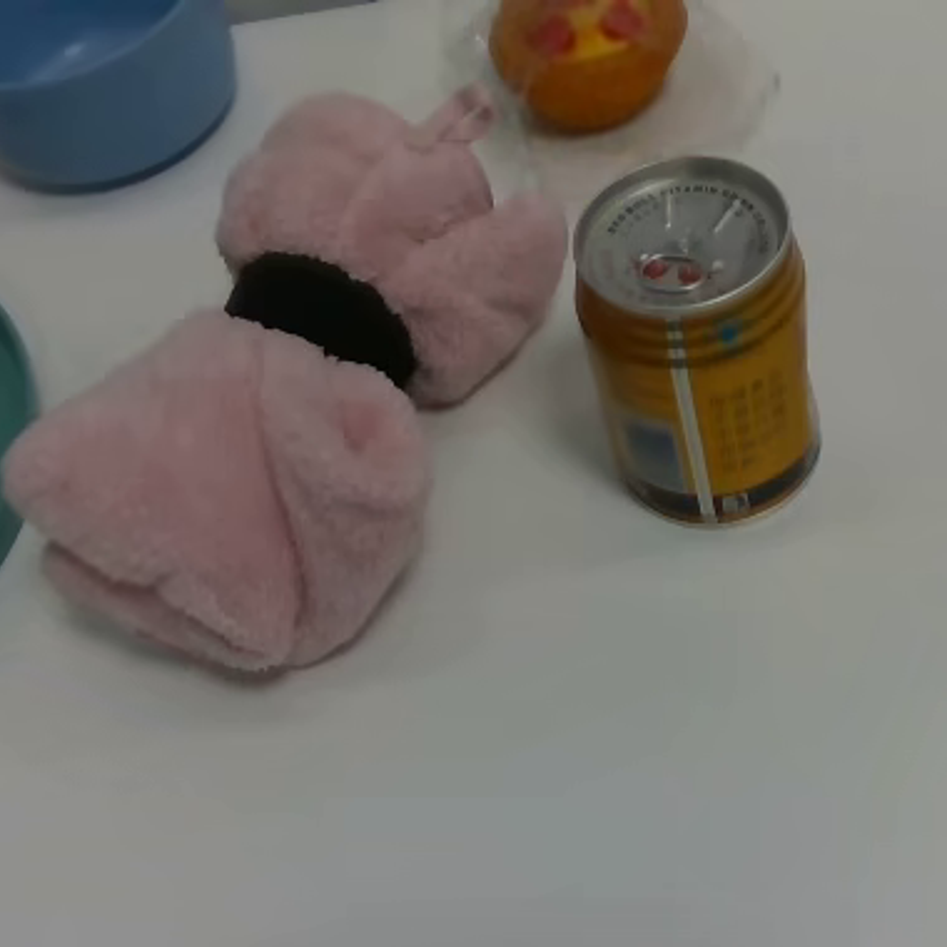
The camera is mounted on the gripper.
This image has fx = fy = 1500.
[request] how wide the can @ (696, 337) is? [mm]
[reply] 58
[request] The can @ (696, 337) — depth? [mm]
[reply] 372
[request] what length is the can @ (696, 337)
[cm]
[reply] 10.0
